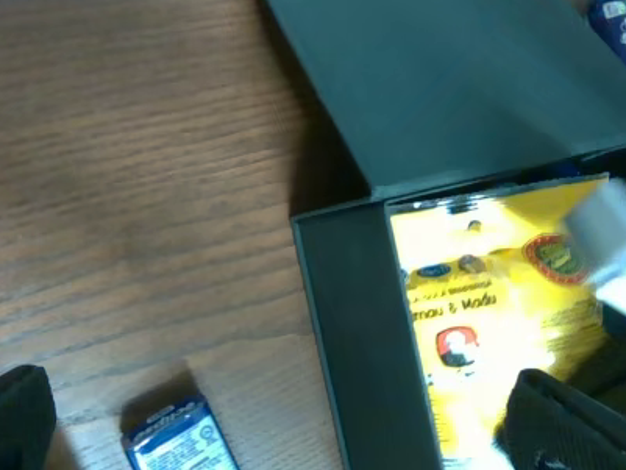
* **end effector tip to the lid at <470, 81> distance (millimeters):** 206
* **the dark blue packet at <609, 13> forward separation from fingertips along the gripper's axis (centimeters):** 31.3
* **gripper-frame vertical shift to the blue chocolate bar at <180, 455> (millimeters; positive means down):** 114
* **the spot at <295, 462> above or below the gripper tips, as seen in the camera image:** below
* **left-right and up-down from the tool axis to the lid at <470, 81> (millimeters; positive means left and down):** (-96, -22)
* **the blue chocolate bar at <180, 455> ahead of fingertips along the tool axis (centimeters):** 7.7
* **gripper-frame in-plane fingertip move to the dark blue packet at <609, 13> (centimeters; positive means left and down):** (-23.7, -4.4)
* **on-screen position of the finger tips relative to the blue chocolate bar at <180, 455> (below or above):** above
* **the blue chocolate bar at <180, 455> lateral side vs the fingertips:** left
